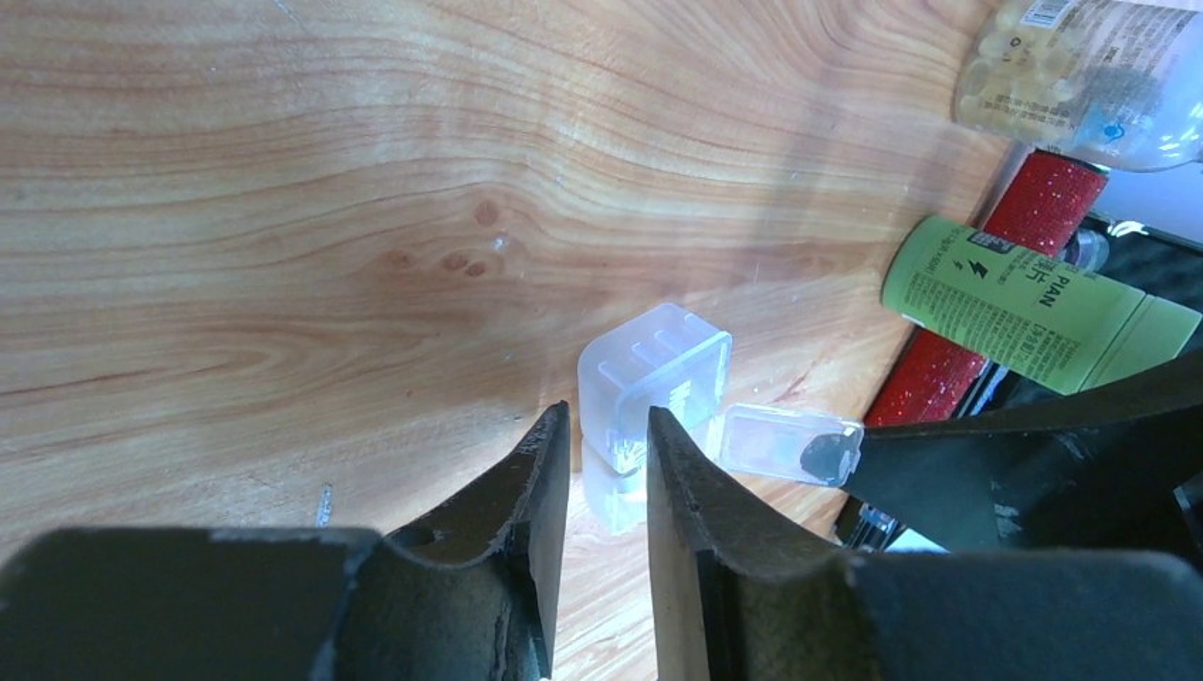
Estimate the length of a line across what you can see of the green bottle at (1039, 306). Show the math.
Actual size: about 4.8 cm
Opposite edges: (1016, 370), (1057, 261)
Size in pixels = sqrt((1057 - 1016)^2 + (370 - 261)^2) = 116 px
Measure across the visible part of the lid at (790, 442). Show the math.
Actual size: about 2.0 cm
Opposite edges: (785, 477), (795, 412)
Size in pixels = sqrt((795 - 785)^2 + (477 - 412)^2) = 66 px
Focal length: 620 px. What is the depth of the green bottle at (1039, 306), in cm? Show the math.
Distance from the camera = focal length * actual size / size in pixels = 620 * 4.8 / 116 = 25.7 cm
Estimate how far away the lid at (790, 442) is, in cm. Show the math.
Distance from the camera = focal length * actual size / size in pixels = 620 * 2.0 / 66 = 18.8 cm
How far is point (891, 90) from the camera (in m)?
0.202
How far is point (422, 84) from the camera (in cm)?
9.5
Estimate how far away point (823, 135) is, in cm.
18.6
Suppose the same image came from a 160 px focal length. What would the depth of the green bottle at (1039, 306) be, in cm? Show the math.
Distance from the camera = focal length * actual size / size in pixels = 160 * 4.8 / 116 = 6.6 cm
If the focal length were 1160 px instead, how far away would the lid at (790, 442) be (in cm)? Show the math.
Distance from the camera = focal length * actual size / size in pixels = 1160 * 2.0 / 66 = 35.2 cm
